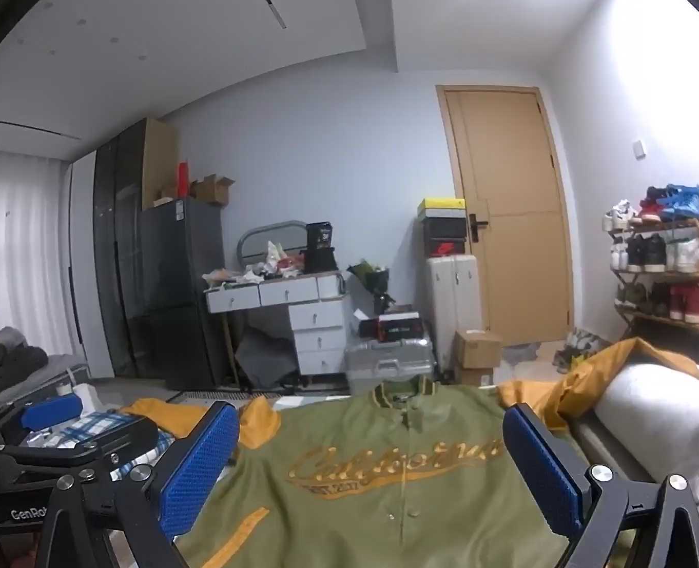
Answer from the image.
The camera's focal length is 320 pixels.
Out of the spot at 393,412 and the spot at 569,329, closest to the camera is the spot at 393,412.
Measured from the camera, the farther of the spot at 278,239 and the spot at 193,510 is the spot at 278,239.
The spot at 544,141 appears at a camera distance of 6 feet.
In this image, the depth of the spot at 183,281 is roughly 6 feet.
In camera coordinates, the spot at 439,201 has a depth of 6 feet.
